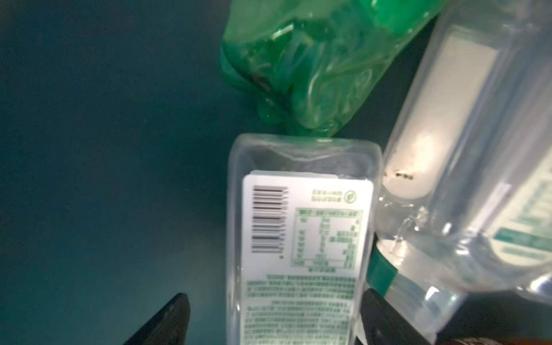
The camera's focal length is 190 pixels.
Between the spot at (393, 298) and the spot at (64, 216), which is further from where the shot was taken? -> Between the spot at (64, 216) and the spot at (393, 298), the greater distance from the camera belongs to the spot at (64, 216).
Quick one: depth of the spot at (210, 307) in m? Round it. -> The spot at (210, 307) has a depth from the camera of 0.14 meters.
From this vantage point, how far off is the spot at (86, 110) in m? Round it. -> The z-distance from the camera to the spot at (86, 110) is 0.11 meters.
